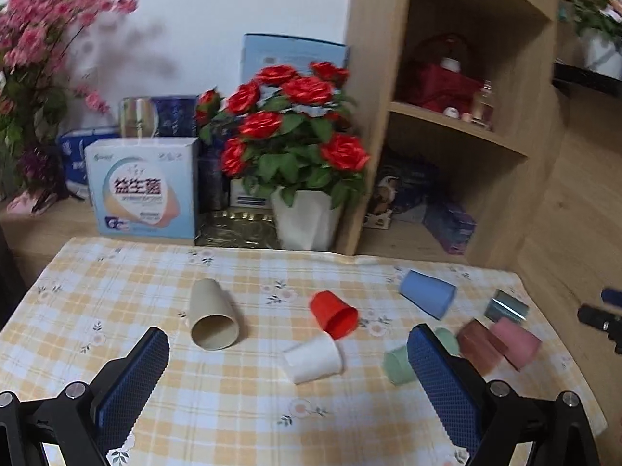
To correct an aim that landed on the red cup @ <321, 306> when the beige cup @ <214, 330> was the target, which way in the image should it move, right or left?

Left

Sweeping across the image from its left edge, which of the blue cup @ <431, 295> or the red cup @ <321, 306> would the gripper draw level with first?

The red cup

